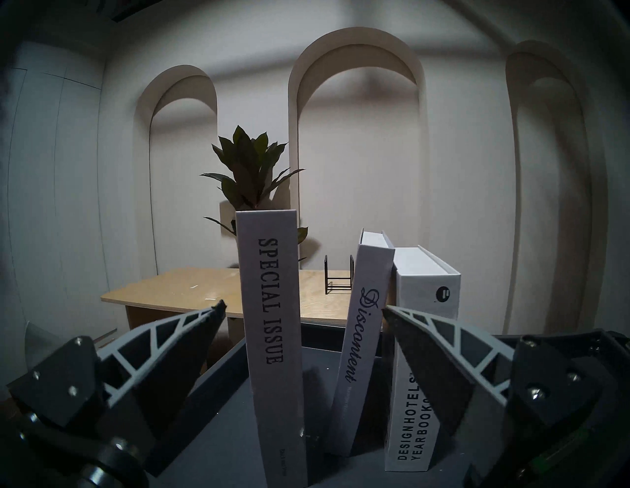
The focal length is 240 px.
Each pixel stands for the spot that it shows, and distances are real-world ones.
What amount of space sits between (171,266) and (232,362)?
6.216 feet

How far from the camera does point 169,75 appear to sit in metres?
1.583

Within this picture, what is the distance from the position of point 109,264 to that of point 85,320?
1.685 ft

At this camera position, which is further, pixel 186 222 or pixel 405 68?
pixel 186 222

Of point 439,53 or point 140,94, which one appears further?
point 140,94

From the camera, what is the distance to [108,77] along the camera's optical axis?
1605mm

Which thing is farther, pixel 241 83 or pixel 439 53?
pixel 241 83

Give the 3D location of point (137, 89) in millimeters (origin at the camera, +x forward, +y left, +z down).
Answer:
(1575, 1345, -1190)

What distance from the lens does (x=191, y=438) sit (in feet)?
0.821

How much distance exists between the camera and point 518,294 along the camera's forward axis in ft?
4.544

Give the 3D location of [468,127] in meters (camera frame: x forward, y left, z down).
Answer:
(1.186, -0.870, -0.634)

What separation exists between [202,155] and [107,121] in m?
0.936

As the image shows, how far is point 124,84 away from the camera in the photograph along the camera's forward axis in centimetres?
158.9

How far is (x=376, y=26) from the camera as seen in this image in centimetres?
121.0

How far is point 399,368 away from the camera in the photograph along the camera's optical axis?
188 millimetres

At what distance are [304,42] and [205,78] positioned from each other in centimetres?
84.4

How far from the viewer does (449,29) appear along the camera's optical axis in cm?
111.9

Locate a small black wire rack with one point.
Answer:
[338,280]
